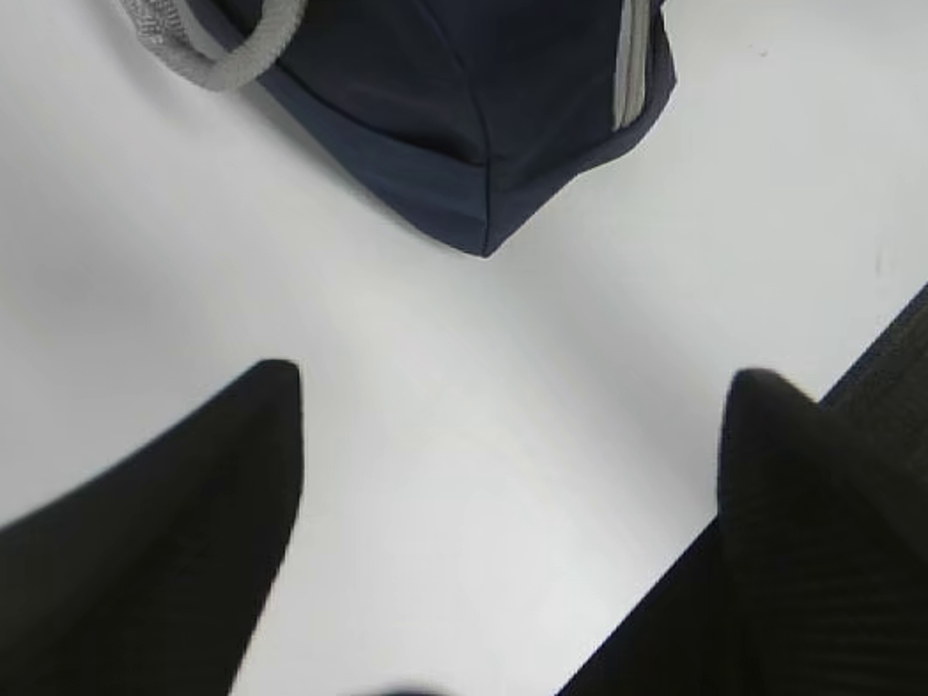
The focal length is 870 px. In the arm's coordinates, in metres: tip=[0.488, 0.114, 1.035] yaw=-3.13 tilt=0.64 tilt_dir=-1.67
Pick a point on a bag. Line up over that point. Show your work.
Bag: at (445, 6)
Spot straight below the gripper: (460, 478)
Offset right in the picture: about -0.013 m
Offset up in the picture: about 0.113 m
Picture right, in the arm's axes = (cos(yaw), sin(yaw)) = (cos(-3.13), sin(-3.13)) = (-1.000, -0.012)
Picture up, in the arm's axes = (-sin(yaw), cos(yaw)) = (0.012, -1.000)
Move = offset right * picture right + offset up * picture up = -0.013 * (-1.000, -0.012) + 0.113 * (0.012, -1.000) = (0.014, -0.113) m
Target = tip + move = (0.488, 0.114) + (0.014, -0.113) = (0.502, 0.001) m
Distance to move = sqrt(0.014^2 + (-0.113)^2) = 0.114 m
Lined up before the move (within 0.02 m)? 0.114 >= 0.02, so no
